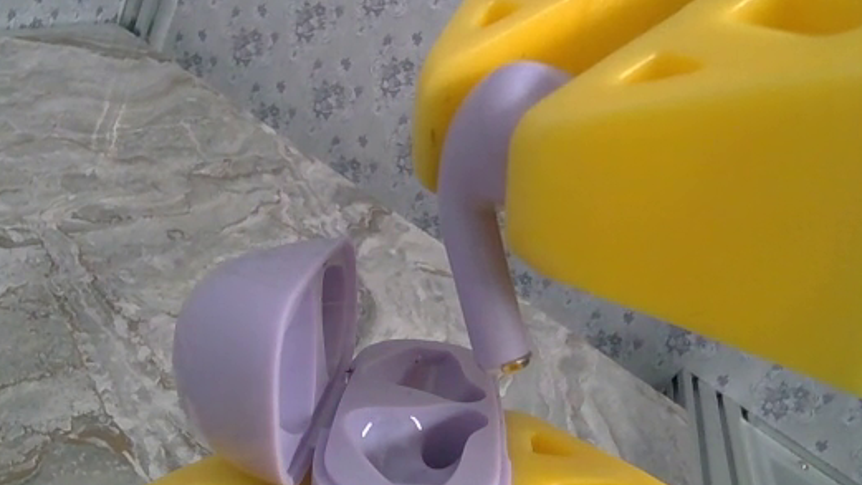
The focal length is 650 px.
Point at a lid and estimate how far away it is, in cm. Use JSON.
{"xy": [267, 326], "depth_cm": 6.1}
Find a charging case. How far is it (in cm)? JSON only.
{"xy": [394, 426], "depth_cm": 7.4}
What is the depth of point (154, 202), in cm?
48.6
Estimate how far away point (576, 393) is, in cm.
55.3
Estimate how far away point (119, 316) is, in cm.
38.3
